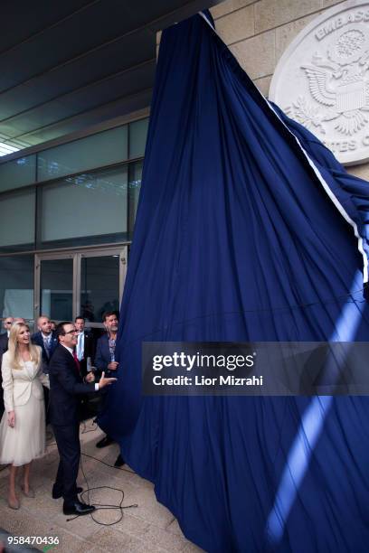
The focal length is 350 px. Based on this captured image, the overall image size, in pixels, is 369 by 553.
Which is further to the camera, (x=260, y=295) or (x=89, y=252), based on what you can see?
(x=89, y=252)

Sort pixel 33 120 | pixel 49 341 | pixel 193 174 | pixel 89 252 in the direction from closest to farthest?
pixel 193 174 → pixel 49 341 → pixel 89 252 → pixel 33 120

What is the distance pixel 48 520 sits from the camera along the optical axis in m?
2.41

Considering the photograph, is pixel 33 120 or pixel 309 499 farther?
pixel 33 120

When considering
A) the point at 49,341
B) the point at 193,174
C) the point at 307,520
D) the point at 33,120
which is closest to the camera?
the point at 307,520

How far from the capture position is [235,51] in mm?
3160

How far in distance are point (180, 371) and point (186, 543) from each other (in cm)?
104

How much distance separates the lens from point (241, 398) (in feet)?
7.34

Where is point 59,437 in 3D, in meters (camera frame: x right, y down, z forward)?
(-0.91, 1.18, 2.56)

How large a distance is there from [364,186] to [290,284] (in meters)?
0.77

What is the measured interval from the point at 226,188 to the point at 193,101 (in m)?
0.87

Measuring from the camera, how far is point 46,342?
4090mm

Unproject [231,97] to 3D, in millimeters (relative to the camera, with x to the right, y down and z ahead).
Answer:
(346, -1332, 2600)

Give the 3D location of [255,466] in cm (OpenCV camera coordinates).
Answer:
(41, 111, 205)

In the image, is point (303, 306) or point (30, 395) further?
point (30, 395)

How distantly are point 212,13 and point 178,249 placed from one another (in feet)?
7.79

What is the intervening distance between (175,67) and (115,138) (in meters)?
2.50

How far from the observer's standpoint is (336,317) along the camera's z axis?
83.4 inches

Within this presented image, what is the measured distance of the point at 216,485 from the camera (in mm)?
2150

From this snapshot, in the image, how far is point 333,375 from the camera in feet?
6.76

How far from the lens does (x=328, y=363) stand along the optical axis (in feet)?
6.85

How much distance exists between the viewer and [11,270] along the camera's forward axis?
6.64 meters

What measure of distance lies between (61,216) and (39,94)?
7.35ft
